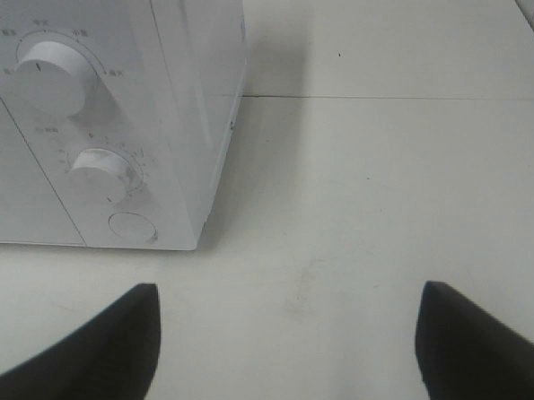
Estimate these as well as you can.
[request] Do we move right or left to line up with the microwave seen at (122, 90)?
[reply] Pretty sure it's left.
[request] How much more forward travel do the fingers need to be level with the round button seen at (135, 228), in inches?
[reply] Approximately 8.7 in.
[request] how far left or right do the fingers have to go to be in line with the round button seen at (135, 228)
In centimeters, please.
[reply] 11.4 cm left to line up with the round button seen at (135, 228).
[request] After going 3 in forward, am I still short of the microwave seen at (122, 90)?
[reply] Yes
